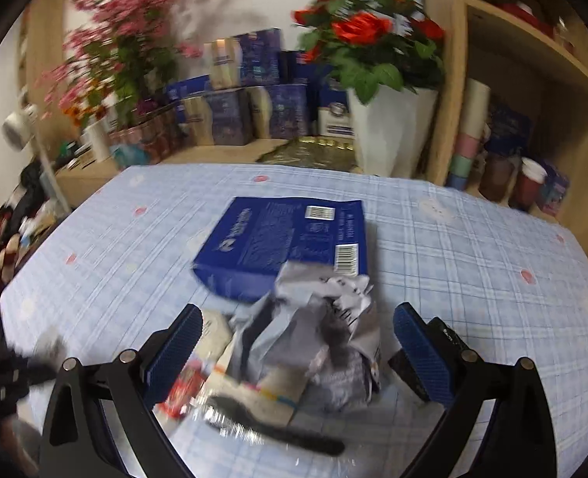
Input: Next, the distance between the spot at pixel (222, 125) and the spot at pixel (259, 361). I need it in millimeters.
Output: about 656 millimeters
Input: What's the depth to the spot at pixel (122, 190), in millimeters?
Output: about 437 millimeters
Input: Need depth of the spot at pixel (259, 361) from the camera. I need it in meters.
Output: about 0.105 meters
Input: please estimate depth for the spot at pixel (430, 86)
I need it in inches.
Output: about 11.7 inches
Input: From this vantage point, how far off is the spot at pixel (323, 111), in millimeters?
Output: about 590 millimeters
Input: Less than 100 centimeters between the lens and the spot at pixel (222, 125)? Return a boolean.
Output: true
